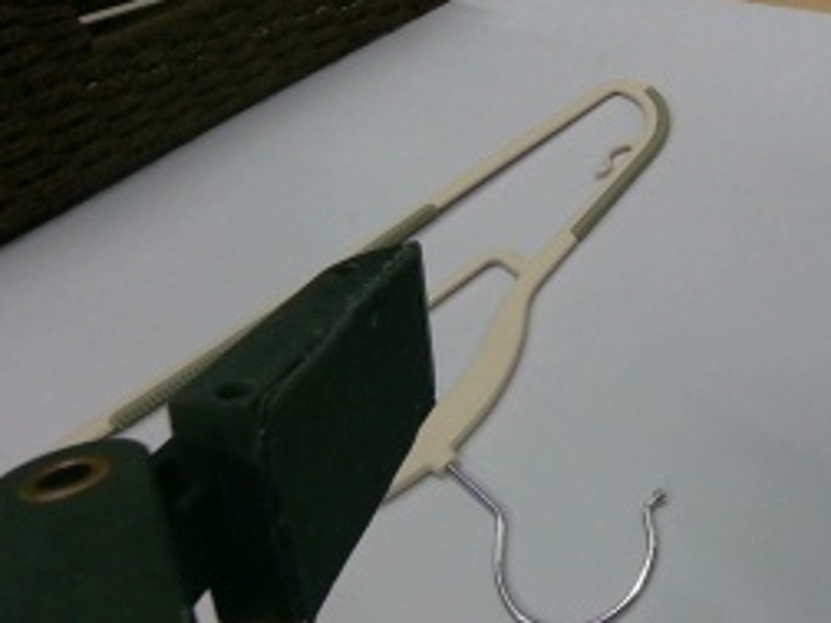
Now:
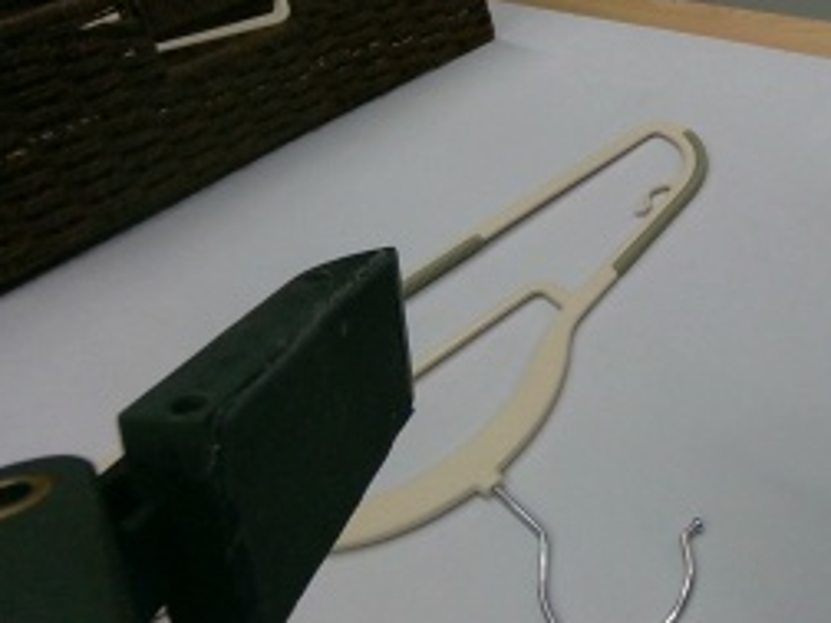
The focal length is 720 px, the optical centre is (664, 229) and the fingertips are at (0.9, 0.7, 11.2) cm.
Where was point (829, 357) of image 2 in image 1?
[797, 317]
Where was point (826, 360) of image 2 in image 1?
[793, 321]
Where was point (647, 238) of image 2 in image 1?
[608, 201]
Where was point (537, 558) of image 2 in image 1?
[493, 538]
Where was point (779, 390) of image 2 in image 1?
[745, 353]
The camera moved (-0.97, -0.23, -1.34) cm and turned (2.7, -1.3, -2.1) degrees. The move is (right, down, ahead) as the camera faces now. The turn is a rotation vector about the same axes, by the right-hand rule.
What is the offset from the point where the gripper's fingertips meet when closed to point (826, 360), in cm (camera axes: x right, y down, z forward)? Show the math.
In image 1: (793, 321)
Lens distortion: small
With the camera's turn undone = (793, 321) rotated by (-2.7, 1.3, 2.1) degrees = (807, 361)
Disparity in x = 807 - 826 = -19 px
Pixels from centre = 807 - 664 = 143 px
Depth = (focal length × move right - pixels from centre × move ahead) / disparity = (720 × (-0.97) - 143 × (-1.34)) / (-19) = (-698.4 - (-191.62)) / (-19) = -506.78 / (-19) = 26.7 cm
Right of the camera = (x - centre x) × depth / focal length = (826 - 664) × 26.7 / 720 = 6.0 cm
Down from the camera = (y - centre y) × depth / focal length = (360 - 229) × 26.7 / 720 = 4.9 cm
Offset = (right, down, depth) - fingertips = (6.0, 4.9, 26.7) - (0.9, 0.7, 11.2) = (5.1, 4.2, 15.5) cm
Is that point where the fingertips would close? no
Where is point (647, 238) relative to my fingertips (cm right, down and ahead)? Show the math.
In image 1: (608, 201)
Lens distortion: small
With the camera's turn undone = (608, 201) rotated by (-2.7, 1.3, 2.1) degrees = (625, 233)
Disparity in x = 625 - 647 = -22 px
Pixels from centre = 625 - 664 = -39 px
Depth = (focal length × move right - pixels from centre × move ahead) / disparity = (720 × (-0.97) - (-39) × (-1.34)) / (-22) = (-698.4 - 52.26) / (-22) = -750.66 / (-22) = 34.1 cm
Right of the camera = (x - centre x) × depth / focal length = (647 - 664) × 34.1 / 720 = -0.8 cm
Down from the camera = (y - centre y) × depth / focal length = (238 - 229) × 34.1 / 720 = 0.4 cm
Offset = (right, down, depth) - fingertips = (-0.8, 0.4, 34.1) - (0.9, 0.7, 11.2) = (-1.7, -0.3, 22.9) cm
Is that point where the fingertips would close? no
